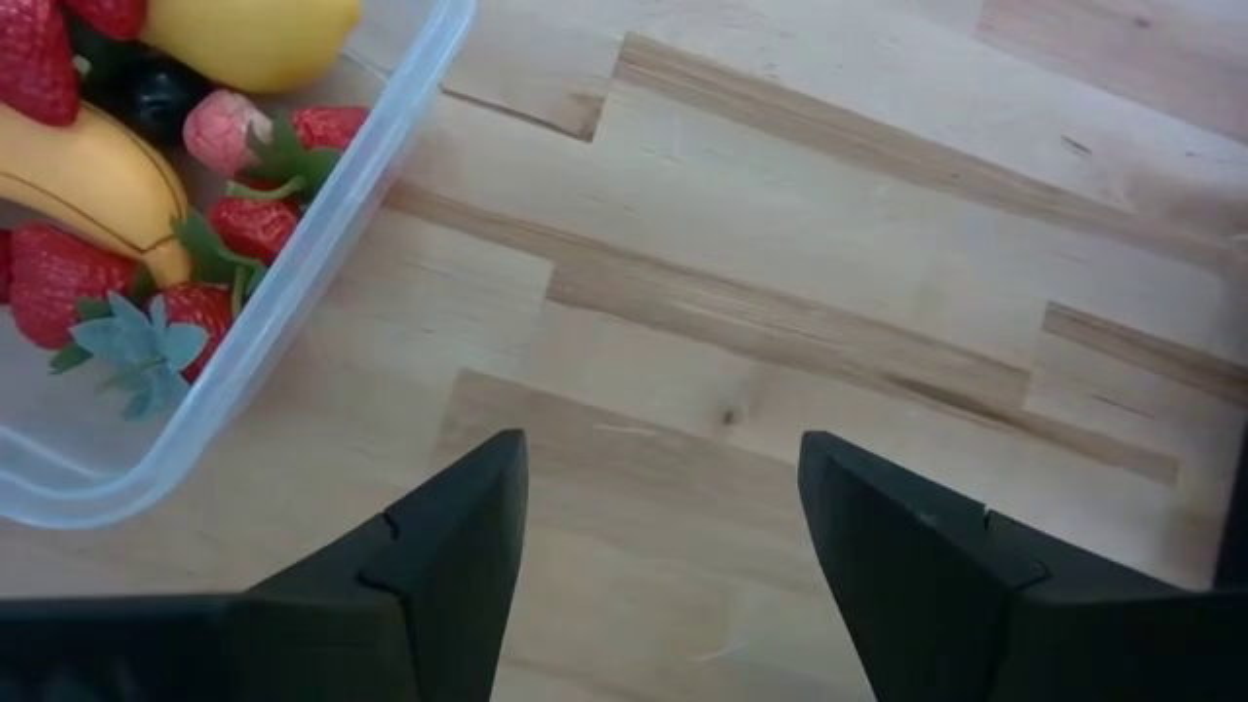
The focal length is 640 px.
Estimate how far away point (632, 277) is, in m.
0.223
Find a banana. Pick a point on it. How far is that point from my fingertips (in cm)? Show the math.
Where the fingertips would meet: at (684, 459), depth ≈ 10.9 cm
Banana: at (88, 186), depth ≈ 17.1 cm
Ahead = object depth - fingertip depth = 17.1 - 10.9 = 6.2 cm
Right of the fingertips ≈ -15.6 cm
Down from the fingertips ≈ -6.3 cm
Straight-line distance = √(ahead² + right² + down²) = √(6.2² + (-15.6)² + (-6.3)²) = 17.9 cm
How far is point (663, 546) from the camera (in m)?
0.221
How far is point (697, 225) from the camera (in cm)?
22.7
